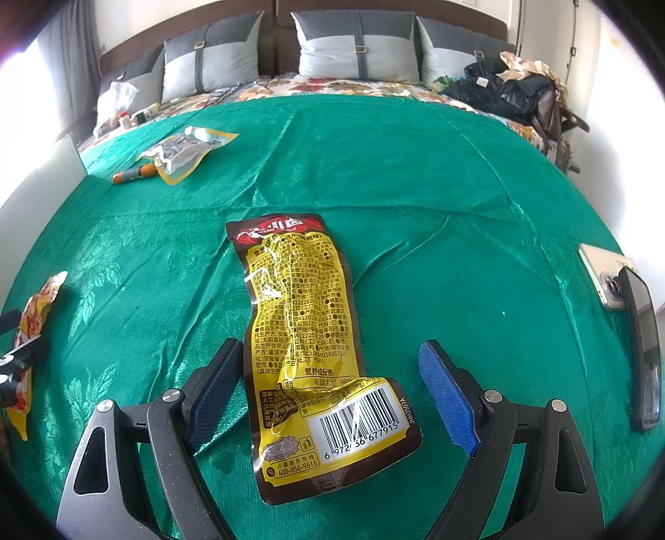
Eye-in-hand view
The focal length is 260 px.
Q1. which of point (348, 419) and point (249, 248) does the camera see from farther away
A1. point (249, 248)

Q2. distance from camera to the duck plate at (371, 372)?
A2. not found

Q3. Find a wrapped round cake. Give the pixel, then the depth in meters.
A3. not in this picture

Q4. Please compare point (364, 242) and point (269, 300) and say which is nearer to the camera.
A4. point (269, 300)

